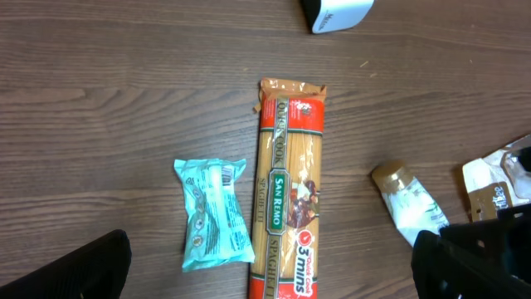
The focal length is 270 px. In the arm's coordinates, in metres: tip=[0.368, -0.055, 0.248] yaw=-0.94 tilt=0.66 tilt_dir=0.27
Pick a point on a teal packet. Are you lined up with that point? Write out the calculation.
Teal packet: pixel (218, 241)
Spot straight below the gripper: (213, 209)
Error right in the picture ≈ 0.007 m
Error up in the picture ≈ -0.036 m
Picture right, in the arm's axes = (cos(yaw), sin(yaw)) = (cos(-0.94), sin(-0.94)) = (0.590, -0.808)
Picture up, in the arm's axes = (-sin(yaw), cos(yaw)) = (0.808, 0.590)
Move = error right × picture right + error up × picture up = 0.007 × (0.590, -0.808) + (-0.036) × (0.808, 0.590) = (-0.025, -0.027) m
Target = tip + move = (0.368, -0.055) + (-0.025, -0.027) = (0.343, -0.082) m
Length of the move = √((-0.025)² + (-0.027)²) = 0.037 m
Lined up (within 0.02 m)? 0.037 ≥ 0.02, so no
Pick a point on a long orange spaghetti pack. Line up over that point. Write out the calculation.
Long orange spaghetti pack: pixel (283, 279)
Spot straight below the gripper: (213, 209)
Error right in the picture ≈ 0.082 m
Error up in the picture ≈ -0.080 m
Picture right, in the arm's axes = (cos(yaw), sin(yaw)) = (cos(-0.94), sin(-0.94)) = (0.590, -0.808)
Picture up, in the arm's axes = (-sin(yaw), cos(yaw)) = (0.808, 0.590)
Move = error right × picture right + error up × picture up = 0.082 × (0.590, -0.808) + (-0.080) × (0.808, 0.590) = (-0.016, -0.113) m
Target = tip + move = (0.368, -0.055) + (-0.016, -0.113) = (0.352, -0.168) m
Length of the move = √((-0.016)² + (-0.113)²) = 0.114 m
Lined up to begin with (within 0.02 m)? 0.114 ≥ 0.02, so no
